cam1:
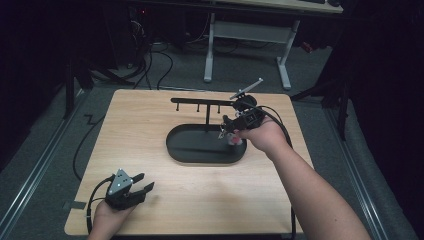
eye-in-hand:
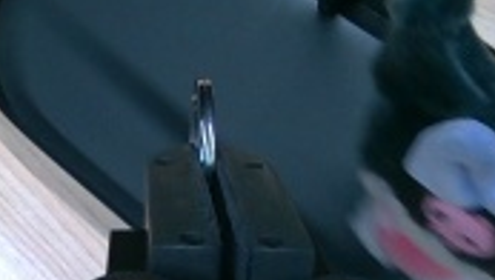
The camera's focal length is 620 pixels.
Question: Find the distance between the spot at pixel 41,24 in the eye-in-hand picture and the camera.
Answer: about 32.0 cm

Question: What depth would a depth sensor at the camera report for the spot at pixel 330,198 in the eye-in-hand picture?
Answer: about 29.1 cm

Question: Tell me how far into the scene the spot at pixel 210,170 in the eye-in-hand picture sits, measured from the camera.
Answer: about 10.8 cm

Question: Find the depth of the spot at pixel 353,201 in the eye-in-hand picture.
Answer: about 29.0 cm

